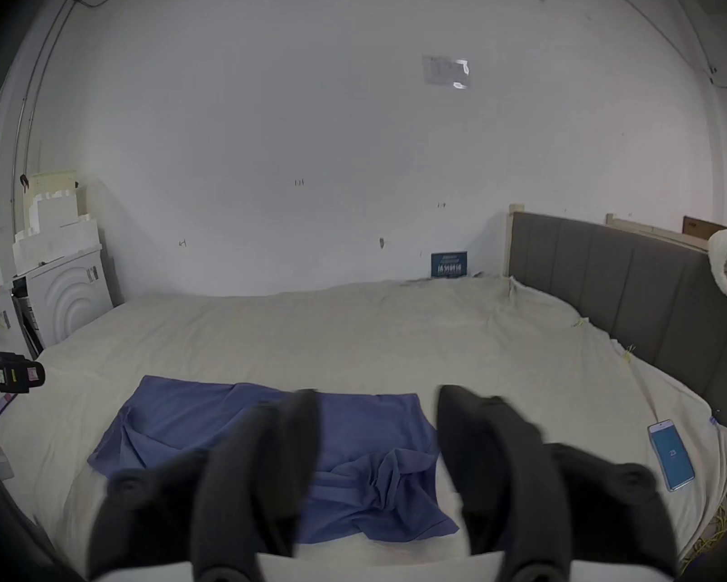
Let me know the depth of pixel (x=208, y=237). Give it in centimeters.
105.6
Let me know the depth of pixel (x=383, y=52). Give it in centimeters.
79.7
Let me know the depth of pixel (x=332, y=272). Give it in centimeters.
113.1
